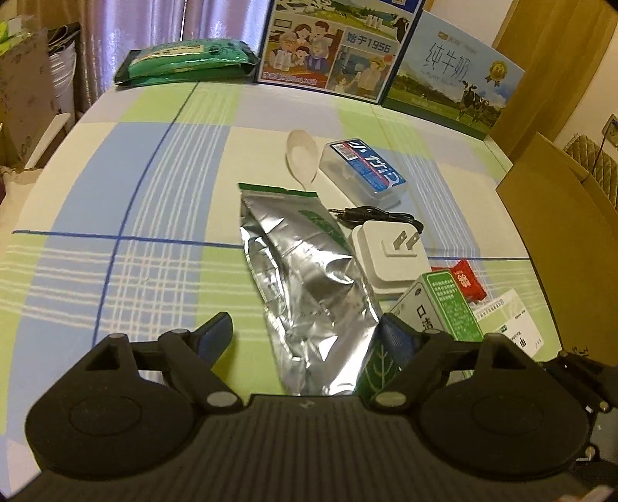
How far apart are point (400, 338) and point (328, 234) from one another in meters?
0.090

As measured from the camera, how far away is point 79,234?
0.184 meters

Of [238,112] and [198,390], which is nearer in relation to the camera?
[198,390]

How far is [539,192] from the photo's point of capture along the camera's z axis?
30.6 cm

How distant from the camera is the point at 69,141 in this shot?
0.775 ft

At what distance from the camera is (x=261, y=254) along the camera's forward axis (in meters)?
0.187

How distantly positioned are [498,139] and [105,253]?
971mm

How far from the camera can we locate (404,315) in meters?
0.192

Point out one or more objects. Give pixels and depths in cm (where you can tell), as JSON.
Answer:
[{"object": "foil pouch", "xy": [309, 286], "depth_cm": 16.9}, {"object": "charger", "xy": [390, 255], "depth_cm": 21.6}, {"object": "cardboard box", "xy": [572, 216]}, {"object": "tablecloth", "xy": [155, 216], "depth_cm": 21.5}]

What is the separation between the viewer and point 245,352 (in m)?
0.174

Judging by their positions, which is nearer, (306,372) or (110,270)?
(306,372)

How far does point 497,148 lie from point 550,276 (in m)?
0.394

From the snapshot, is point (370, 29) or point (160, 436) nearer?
point (160, 436)

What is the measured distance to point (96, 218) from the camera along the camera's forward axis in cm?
19.8

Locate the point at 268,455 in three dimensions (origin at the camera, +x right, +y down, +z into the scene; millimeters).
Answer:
(-7, 39, 43)

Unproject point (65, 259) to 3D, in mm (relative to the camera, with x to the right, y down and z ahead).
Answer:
(-193, 10, 169)

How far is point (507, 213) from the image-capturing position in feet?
1.215

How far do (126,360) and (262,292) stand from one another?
0.119 metres
